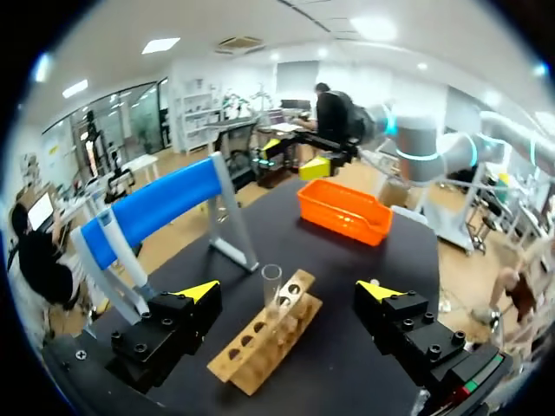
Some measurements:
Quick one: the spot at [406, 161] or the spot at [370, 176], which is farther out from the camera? spot at [370, 176]
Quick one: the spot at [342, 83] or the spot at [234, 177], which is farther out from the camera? spot at [342, 83]
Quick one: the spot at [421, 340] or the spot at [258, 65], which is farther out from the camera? spot at [258, 65]
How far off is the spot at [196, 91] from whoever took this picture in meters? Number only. 3.36
